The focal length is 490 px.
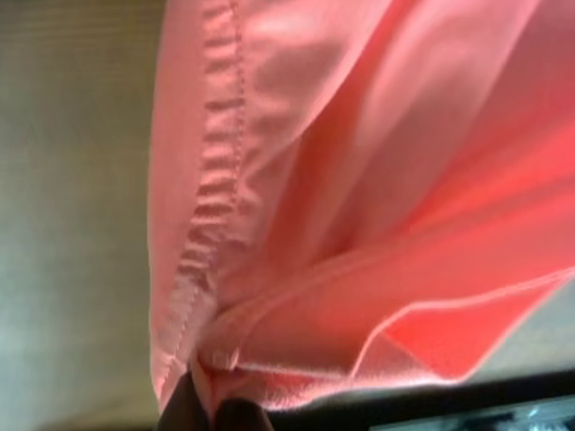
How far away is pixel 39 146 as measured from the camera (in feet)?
0.463

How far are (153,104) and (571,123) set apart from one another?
0.153 m

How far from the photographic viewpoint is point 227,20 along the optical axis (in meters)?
0.122

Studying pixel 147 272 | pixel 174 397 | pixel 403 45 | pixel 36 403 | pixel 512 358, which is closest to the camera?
pixel 174 397

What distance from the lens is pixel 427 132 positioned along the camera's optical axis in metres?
0.171

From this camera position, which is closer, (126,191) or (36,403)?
(126,191)

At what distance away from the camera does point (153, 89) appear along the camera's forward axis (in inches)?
5.44

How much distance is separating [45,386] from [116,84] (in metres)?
0.195

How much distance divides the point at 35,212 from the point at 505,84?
0.543 ft

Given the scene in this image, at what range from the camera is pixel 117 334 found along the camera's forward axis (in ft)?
0.748

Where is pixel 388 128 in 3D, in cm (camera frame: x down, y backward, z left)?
(-2.8, -16.4, -3.2)

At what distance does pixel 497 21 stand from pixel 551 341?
0.282 metres

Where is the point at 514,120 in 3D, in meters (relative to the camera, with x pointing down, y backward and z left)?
(-0.034, -0.186, -0.079)

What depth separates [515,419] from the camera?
41.4cm

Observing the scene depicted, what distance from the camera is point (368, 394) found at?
1.211ft

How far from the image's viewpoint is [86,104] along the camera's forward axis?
13.5 cm

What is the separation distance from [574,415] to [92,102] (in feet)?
1.579

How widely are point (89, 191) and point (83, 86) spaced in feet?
0.134

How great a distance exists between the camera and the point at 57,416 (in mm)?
280

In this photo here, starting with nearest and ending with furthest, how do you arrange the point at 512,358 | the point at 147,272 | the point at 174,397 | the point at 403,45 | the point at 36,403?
the point at 174,397 < the point at 403,45 < the point at 147,272 < the point at 36,403 < the point at 512,358

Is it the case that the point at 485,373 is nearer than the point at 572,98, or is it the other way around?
the point at 572,98

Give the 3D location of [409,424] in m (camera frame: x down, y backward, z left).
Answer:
(0.155, -0.374, -0.089)

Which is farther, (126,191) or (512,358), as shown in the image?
(512,358)
